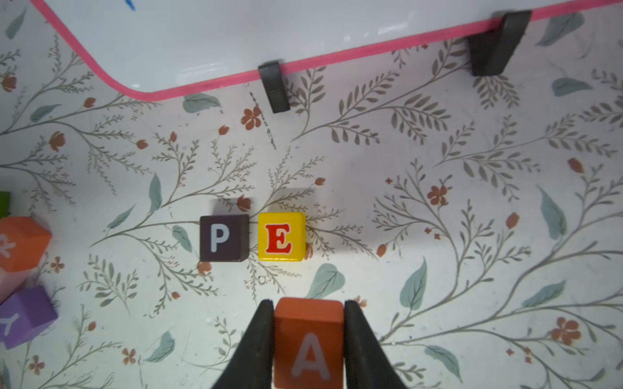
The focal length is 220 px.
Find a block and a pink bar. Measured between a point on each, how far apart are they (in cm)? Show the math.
Block: pixel (282, 234), depth ≈ 13.9 cm
Pink bar: pixel (386, 45), depth ≈ 13.5 cm
Offset in the image plane ≈ 12.7 cm
Depth offset = 13.9 - 13.5 = 0.4 cm
Straight-line distance = √(offset in the image plane² + depth offset²) = √(12.7² + 0.4²) = 12.7 cm
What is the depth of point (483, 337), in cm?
14.0
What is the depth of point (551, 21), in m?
0.15
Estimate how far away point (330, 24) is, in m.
0.12
